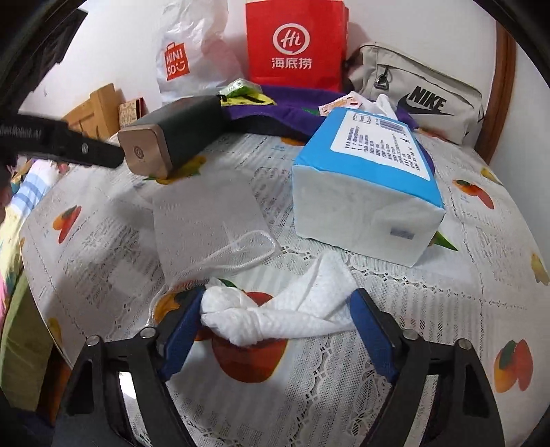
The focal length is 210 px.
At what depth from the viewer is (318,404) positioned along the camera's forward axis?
7.9 centimetres

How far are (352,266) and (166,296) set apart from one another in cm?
12.0

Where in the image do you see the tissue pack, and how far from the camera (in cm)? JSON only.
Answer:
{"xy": [368, 193], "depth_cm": 10.1}

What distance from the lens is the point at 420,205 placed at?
0.091 meters

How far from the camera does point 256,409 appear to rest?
0.253 ft

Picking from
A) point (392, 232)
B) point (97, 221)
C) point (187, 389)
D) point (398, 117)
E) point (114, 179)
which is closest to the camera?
point (187, 389)

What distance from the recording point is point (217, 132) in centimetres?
26.3

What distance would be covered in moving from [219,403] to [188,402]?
0.017 metres

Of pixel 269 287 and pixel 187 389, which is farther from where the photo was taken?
pixel 269 287

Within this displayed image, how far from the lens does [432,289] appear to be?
4.57 inches

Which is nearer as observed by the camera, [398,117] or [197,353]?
[197,353]

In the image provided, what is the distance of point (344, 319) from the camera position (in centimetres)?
10.6

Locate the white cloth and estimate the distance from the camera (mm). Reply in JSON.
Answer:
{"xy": [275, 309], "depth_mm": 106}

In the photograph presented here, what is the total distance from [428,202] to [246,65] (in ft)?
1.914

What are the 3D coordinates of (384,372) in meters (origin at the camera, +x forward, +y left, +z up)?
(0.060, -0.040, -0.052)

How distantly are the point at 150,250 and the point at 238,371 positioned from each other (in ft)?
0.352

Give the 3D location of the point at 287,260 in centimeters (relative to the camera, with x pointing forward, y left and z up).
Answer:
(13.5, -0.5, -1.7)

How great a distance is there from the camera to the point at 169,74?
376 millimetres

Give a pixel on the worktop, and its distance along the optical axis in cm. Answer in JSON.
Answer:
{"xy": [430, 309], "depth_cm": 10.7}

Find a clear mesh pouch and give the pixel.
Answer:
(206,220)

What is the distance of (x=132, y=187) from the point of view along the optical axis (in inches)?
7.63
